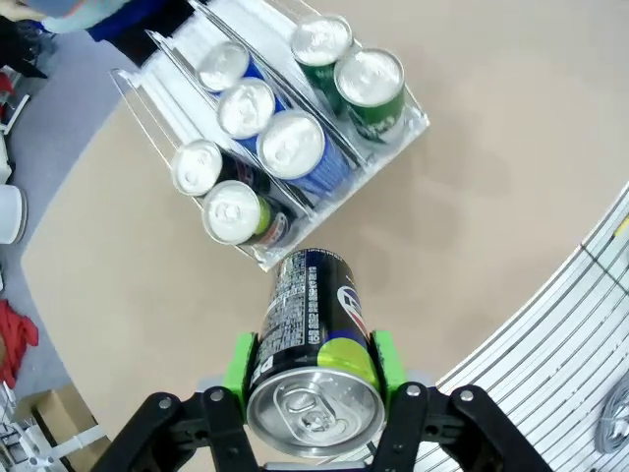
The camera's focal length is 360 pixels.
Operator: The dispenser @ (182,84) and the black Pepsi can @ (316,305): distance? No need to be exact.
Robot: ~44 cm
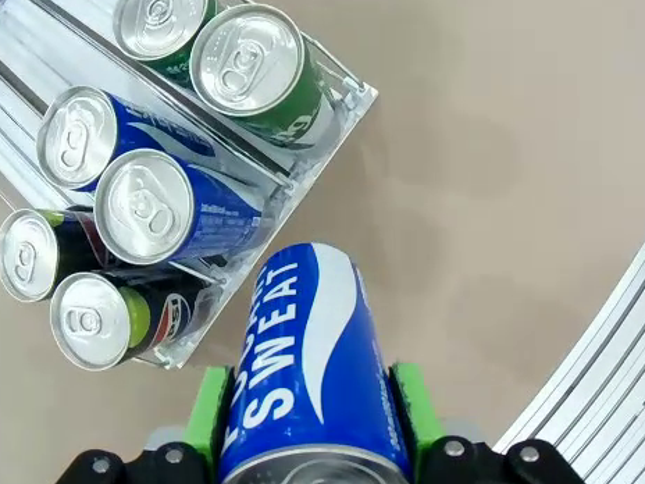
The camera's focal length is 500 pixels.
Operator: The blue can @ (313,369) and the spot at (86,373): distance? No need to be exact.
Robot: ~33 cm
